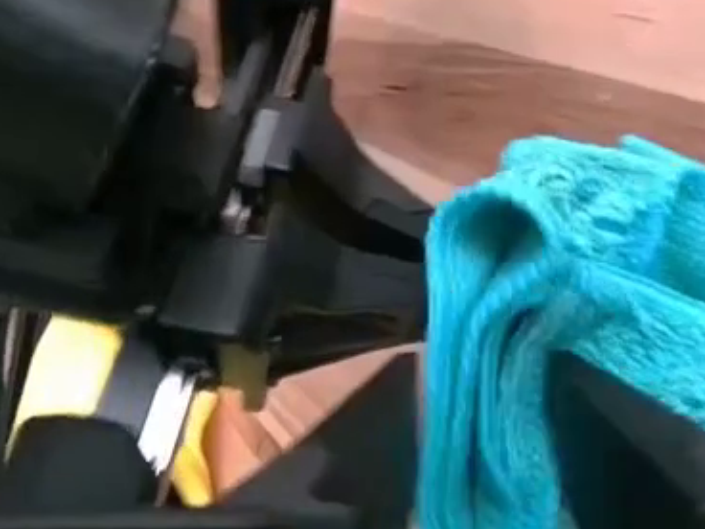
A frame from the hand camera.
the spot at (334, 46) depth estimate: 9.9 in
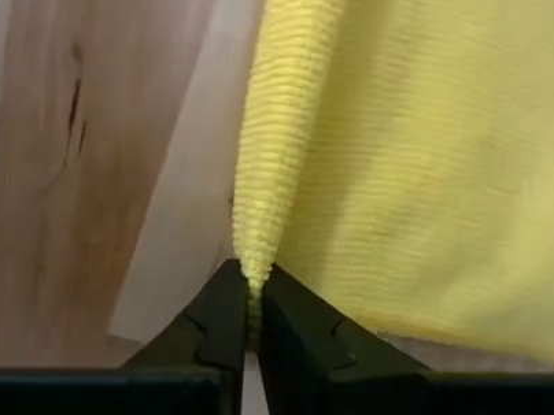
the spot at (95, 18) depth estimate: 3.7 in
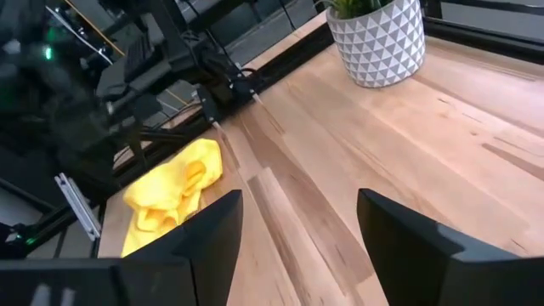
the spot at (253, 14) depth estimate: 122.5 in
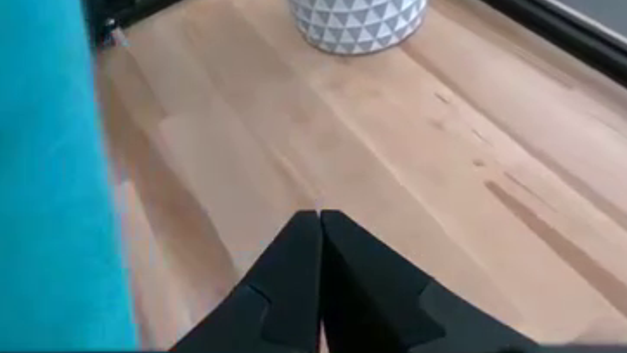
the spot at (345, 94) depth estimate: 19.3 in
